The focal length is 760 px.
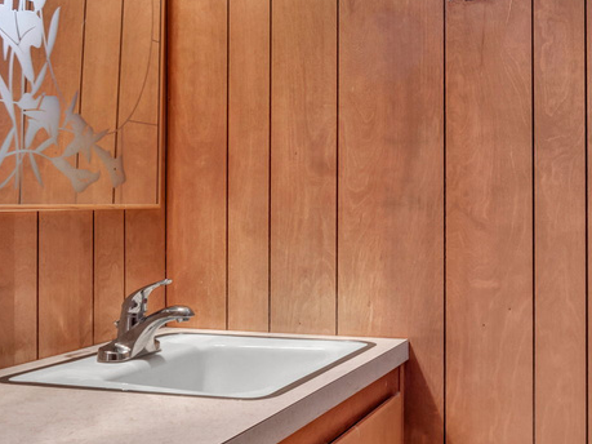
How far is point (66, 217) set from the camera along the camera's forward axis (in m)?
1.61

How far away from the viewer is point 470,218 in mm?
1624

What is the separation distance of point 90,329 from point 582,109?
1142 mm

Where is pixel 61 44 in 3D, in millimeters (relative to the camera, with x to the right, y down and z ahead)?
(-452, -348, 1531)

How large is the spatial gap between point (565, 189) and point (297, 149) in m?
0.61

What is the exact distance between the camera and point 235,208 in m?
1.82

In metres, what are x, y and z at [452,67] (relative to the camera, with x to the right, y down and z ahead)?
(0.34, -0.34, 1.63)

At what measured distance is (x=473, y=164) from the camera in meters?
1.62

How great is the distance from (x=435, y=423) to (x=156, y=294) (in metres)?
0.72

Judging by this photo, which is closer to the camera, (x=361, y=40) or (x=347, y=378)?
(x=347, y=378)

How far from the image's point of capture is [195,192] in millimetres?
1864

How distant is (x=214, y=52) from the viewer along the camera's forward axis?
1838 millimetres

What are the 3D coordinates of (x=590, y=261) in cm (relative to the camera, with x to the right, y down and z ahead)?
(62, 8, 153)

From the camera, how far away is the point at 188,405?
3.72 feet

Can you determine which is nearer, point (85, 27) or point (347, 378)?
point (347, 378)

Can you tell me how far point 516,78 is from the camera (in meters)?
1.58

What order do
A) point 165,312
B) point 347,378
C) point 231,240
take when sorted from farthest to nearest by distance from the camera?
point 231,240
point 165,312
point 347,378

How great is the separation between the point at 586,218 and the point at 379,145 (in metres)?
0.48

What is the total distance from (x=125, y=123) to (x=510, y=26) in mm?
868

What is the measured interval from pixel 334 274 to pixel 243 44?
1.92ft

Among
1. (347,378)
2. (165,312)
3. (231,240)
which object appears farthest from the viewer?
(231,240)

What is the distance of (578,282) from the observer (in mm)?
1538
